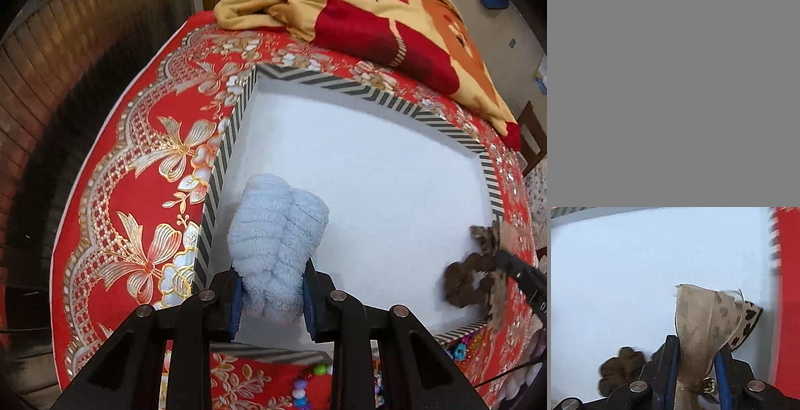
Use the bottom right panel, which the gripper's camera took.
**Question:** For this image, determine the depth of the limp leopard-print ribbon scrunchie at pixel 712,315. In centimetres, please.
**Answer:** In this image, the depth of the limp leopard-print ribbon scrunchie at pixel 712,315 is roughly 10.7cm.

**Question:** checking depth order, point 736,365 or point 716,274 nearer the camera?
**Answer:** Of point 736,365 and point 716,274, the shallower in depth is point 736,365.

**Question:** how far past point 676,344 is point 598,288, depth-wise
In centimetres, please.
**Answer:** The depth gap between point 676,344 and the farther point 598,288 is 11.5cm.

